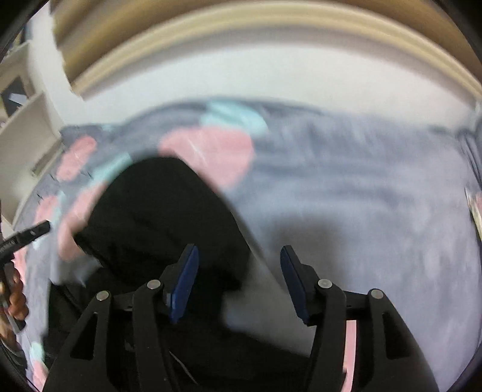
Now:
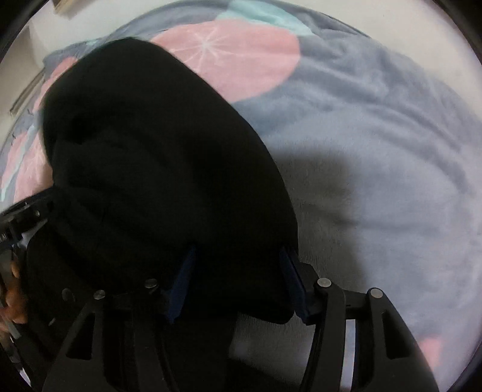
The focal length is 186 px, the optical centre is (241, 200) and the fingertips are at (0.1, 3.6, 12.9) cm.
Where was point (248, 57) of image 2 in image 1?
[222, 156]
